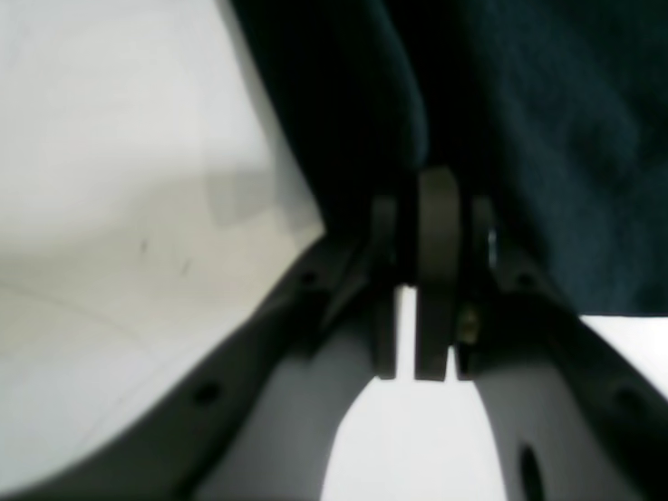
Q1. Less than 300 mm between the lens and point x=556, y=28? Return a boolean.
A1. true

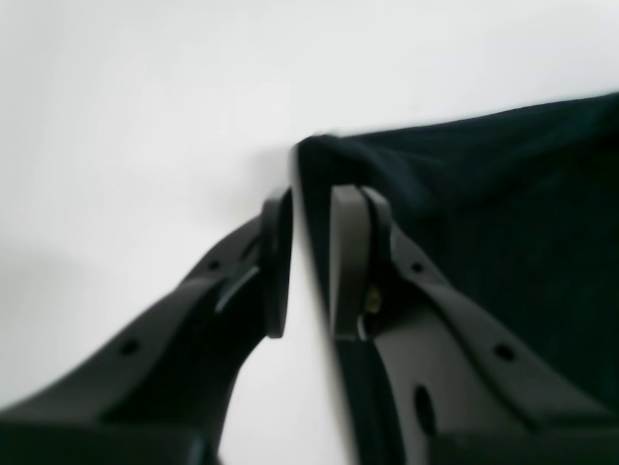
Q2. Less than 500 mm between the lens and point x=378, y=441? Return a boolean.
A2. true

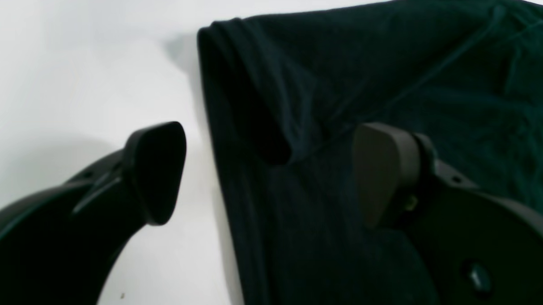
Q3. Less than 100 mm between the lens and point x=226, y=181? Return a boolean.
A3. false

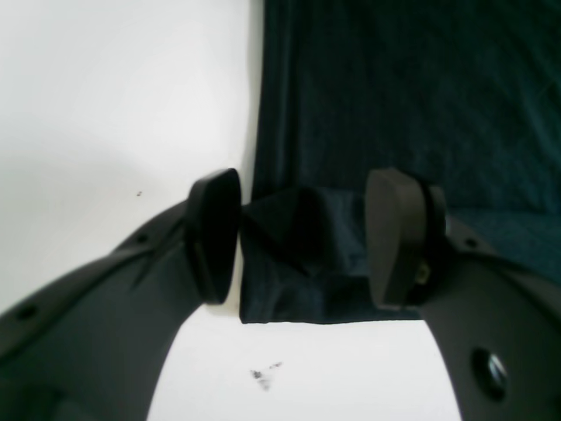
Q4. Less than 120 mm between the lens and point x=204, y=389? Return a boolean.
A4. false

